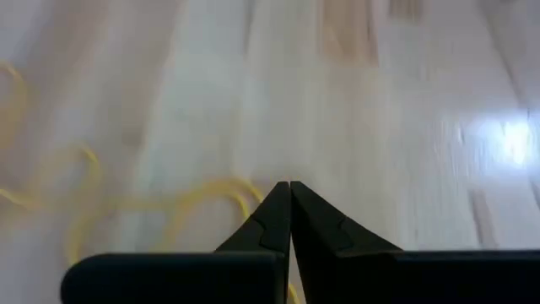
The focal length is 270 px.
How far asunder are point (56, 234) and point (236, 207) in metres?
0.08

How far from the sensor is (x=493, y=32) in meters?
0.22

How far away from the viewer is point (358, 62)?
7.22 inches

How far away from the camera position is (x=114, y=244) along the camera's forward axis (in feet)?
0.39

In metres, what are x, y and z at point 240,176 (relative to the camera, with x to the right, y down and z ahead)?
(-0.015, 0.013, 0.140)

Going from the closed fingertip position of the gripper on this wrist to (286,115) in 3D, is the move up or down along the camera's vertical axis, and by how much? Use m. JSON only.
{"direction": "up", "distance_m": 0.038}

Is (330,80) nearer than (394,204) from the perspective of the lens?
No

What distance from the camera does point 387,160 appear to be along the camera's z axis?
0.16 meters

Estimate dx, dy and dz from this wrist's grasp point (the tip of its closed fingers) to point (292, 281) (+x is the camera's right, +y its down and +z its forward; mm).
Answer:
(0, 41, 15)

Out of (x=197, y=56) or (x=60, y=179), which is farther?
(x=197, y=56)

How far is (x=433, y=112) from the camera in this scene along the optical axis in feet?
0.57

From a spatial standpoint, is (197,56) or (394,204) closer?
(394,204)

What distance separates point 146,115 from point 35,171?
0.184ft

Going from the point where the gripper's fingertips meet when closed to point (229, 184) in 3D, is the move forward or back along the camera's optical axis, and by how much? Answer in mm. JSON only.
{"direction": "forward", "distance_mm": 29}

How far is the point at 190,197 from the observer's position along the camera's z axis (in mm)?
133

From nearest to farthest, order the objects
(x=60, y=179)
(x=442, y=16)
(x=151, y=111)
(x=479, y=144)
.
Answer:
(x=60, y=179) < (x=151, y=111) < (x=479, y=144) < (x=442, y=16)

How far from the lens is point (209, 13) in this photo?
0.603ft

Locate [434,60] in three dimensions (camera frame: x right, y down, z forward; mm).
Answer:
(119, -64, 195)

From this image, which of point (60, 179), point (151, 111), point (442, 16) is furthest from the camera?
point (442, 16)

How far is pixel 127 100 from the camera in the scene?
5.87 inches

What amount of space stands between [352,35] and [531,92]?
13.5 centimetres

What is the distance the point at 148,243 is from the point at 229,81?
3.83 inches

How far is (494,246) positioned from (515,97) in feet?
0.37

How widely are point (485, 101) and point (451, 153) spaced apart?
55 millimetres

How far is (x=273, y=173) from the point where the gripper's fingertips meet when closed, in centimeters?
3.6

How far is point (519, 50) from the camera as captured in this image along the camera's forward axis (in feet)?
0.69

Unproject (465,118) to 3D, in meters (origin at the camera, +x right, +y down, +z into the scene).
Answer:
(0.128, -0.020, 0.176)
